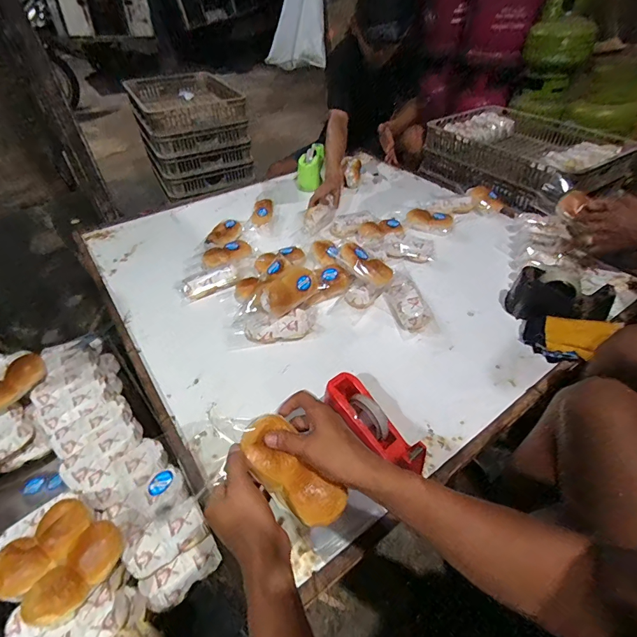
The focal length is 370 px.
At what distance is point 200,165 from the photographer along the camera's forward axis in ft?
5.110

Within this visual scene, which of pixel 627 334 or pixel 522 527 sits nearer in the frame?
pixel 522 527

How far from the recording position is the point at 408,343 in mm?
839

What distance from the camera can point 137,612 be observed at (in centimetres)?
56.1

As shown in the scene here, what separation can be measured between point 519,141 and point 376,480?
158.6cm

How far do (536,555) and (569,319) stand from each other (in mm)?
649

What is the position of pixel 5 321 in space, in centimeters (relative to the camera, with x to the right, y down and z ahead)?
(-114.3, 1.0, 135.5)

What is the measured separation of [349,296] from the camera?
91.0 cm

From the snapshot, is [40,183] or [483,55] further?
[40,183]

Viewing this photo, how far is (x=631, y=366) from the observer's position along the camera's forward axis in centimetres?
66.1

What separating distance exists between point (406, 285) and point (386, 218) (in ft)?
1.141

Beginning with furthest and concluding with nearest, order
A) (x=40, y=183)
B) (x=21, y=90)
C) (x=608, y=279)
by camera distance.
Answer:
(x=40, y=183) → (x=21, y=90) → (x=608, y=279)

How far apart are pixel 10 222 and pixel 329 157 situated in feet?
5.723

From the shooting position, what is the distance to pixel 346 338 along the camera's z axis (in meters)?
0.843

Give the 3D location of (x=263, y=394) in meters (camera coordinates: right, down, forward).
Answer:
(-0.110, 0.152, 0.742)

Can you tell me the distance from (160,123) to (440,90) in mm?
1364

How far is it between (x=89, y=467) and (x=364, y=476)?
54.9cm

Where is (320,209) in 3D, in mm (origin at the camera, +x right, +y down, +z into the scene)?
(7, -339, 1159)

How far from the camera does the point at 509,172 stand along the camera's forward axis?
47.51 inches

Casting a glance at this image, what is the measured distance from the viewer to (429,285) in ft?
3.107

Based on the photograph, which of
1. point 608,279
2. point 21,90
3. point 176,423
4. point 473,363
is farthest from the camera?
point 21,90

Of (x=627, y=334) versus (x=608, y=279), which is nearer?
(x=627, y=334)

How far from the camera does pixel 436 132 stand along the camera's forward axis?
4.443 feet
